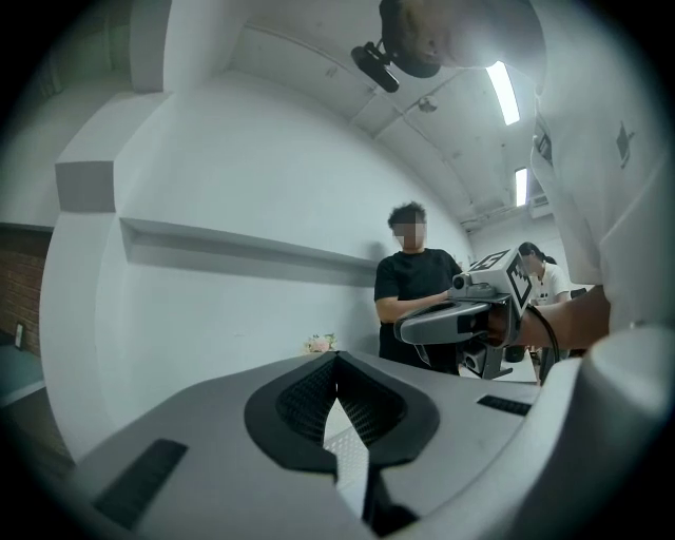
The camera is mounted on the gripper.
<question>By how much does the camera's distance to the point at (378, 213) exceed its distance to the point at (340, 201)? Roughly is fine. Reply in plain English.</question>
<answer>About 202mm further away.</answer>
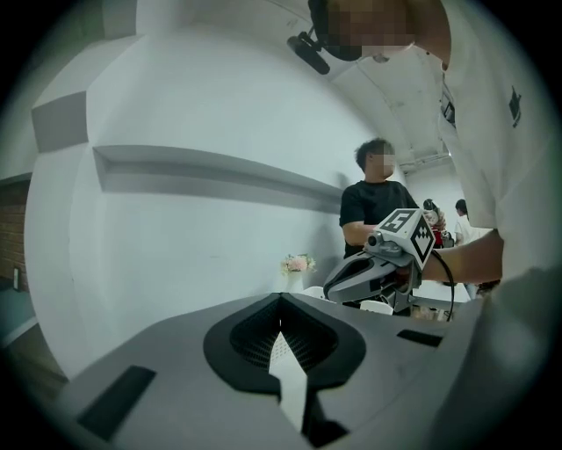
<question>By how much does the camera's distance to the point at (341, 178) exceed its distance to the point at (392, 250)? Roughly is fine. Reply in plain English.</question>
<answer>About 758mm further away.</answer>
